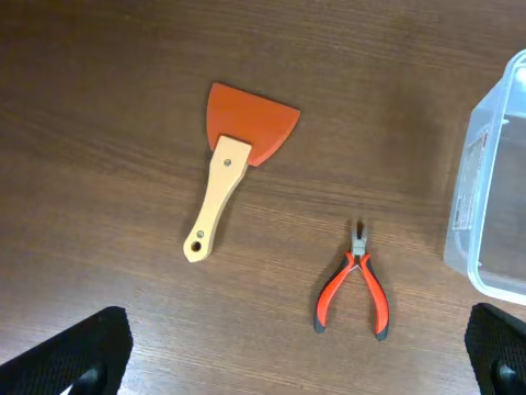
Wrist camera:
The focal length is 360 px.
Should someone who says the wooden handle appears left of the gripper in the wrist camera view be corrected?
no

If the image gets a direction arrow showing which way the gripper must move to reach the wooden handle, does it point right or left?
left

